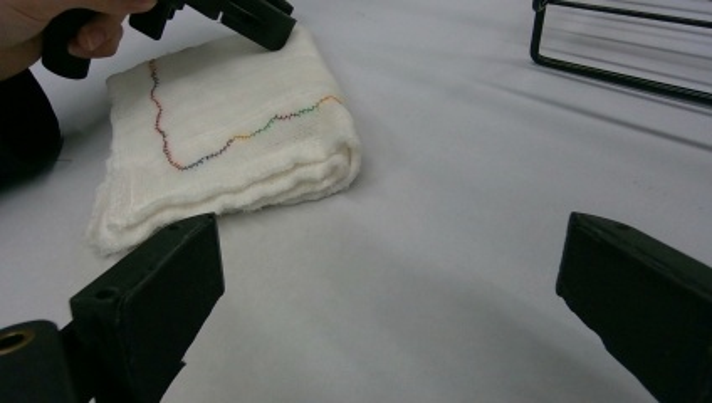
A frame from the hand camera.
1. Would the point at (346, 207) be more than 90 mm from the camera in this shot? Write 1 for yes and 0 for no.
1
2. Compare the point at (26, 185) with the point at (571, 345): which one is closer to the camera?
The point at (571, 345)
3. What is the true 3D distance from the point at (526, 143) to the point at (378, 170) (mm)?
68 mm
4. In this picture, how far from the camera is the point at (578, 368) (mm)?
111 mm
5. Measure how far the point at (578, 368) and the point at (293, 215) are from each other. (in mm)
121 mm
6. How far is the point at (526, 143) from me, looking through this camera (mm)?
164 mm
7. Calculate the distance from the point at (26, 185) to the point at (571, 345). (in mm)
303 mm
